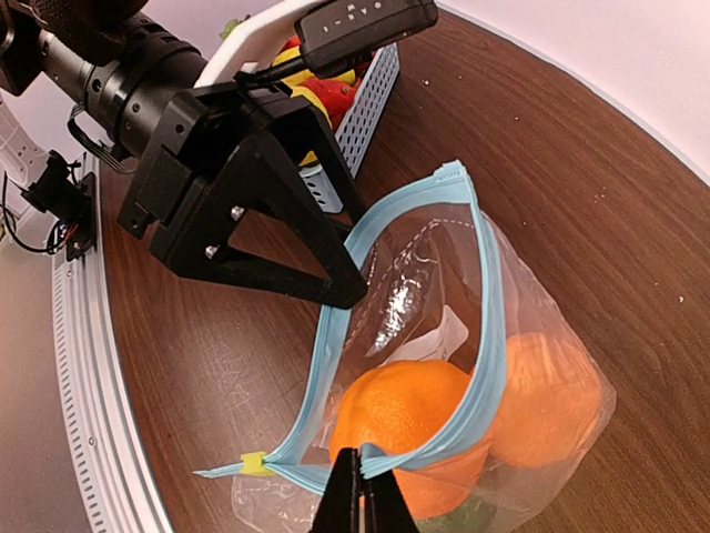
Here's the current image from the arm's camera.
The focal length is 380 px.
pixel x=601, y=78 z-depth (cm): 40.9
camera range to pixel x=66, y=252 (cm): 50.2
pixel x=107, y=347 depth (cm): 39.4
